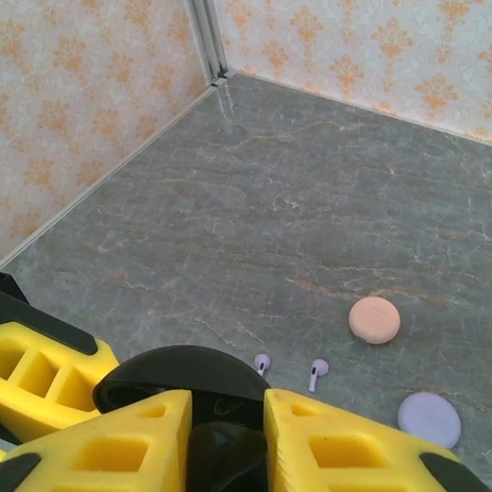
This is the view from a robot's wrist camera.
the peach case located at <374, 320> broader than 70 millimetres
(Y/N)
N.
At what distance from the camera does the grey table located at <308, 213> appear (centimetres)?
54.0 centimetres.
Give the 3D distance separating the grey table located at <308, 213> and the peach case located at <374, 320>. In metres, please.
0.178 metres.
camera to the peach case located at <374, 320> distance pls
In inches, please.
16.3 inches.
